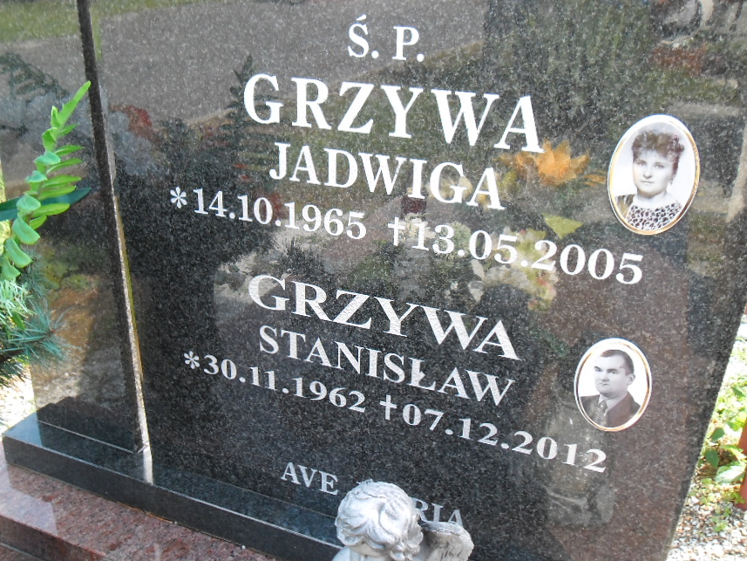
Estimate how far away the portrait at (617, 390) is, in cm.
79.8
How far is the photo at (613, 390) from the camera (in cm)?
79.8
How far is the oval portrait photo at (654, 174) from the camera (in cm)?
69.9
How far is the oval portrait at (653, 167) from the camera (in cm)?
69.9
